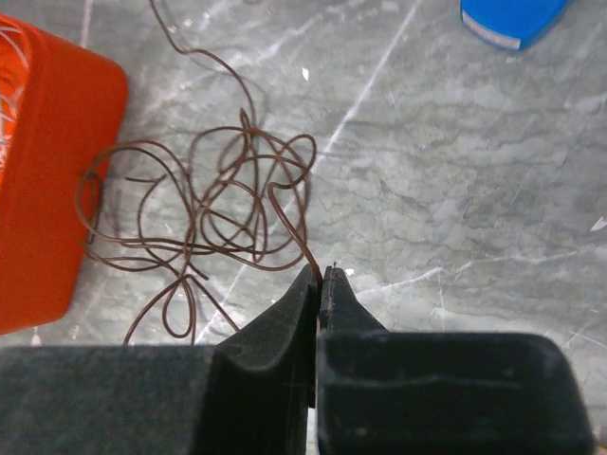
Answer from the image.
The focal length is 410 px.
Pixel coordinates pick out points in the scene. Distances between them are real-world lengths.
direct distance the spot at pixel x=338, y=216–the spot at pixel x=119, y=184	6 inches
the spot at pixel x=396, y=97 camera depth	8 inches
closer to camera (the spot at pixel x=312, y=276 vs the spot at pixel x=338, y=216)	the spot at pixel x=312, y=276
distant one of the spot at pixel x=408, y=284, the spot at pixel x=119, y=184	the spot at pixel x=119, y=184
